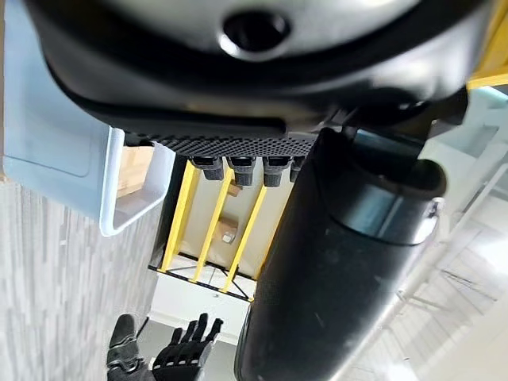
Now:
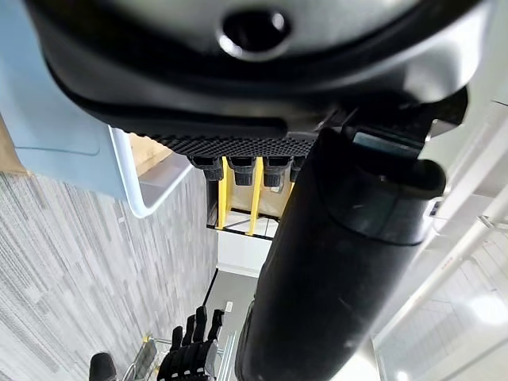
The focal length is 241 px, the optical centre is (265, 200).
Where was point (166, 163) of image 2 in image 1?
[134, 195]
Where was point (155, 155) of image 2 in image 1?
[128, 187]
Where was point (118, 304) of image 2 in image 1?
[30, 337]
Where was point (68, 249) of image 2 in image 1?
[2, 262]
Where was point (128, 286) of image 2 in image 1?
[47, 318]
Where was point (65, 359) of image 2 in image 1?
out of view
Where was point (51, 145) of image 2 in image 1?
[42, 162]
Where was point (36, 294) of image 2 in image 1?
out of view
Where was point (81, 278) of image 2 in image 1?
[3, 297]
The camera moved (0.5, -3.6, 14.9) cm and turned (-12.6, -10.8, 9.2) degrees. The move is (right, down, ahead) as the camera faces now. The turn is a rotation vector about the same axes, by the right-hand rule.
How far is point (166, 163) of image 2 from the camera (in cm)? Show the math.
Match in image 1: (134, 195)
Lens distortion: small
With the camera's turn undone = (134, 195) rotated by (12.6, 10.8, -9.2) degrees = (183, 160)
Parallax in x = 183 − 166 = 17 px
Pixels from centre = 183 − 265 = -82 px
Depth = (focal length × move right − pixels from centre × move ahead) ÷ parallax = (241 × 0.5 − (-82) × 14.9) ÷ 17 = (120.5 − (-1221.8)) ÷ 17 = 1342.3 ÷ 17 = 79.0 cm
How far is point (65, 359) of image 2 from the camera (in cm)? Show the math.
Match in image 1: out of view, so can't triangulate
Estimated depth ≈ 98.2 cm
